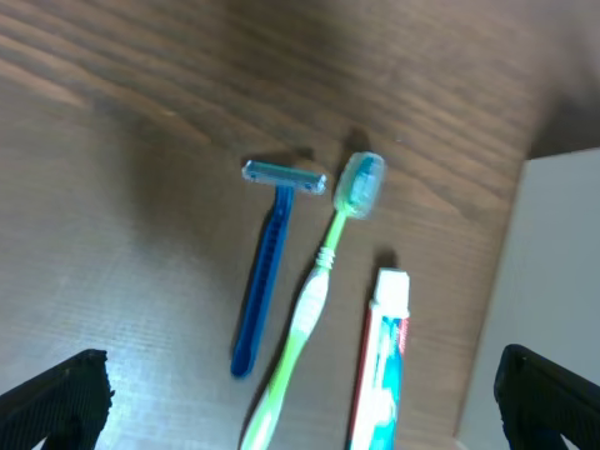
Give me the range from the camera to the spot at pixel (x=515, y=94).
26.7 cm from the camera.
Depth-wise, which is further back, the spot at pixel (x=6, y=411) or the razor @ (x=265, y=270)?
It's the razor @ (x=265, y=270).
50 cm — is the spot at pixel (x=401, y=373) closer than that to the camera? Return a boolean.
true
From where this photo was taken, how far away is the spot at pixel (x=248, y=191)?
It's roughly 21.9 cm from the lens.
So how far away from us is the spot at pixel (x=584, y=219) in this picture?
Maybe 21.7 cm.
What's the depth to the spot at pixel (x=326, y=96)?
23.1 cm or so.
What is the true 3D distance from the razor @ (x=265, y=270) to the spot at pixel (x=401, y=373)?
Estimated: 9.6 cm.
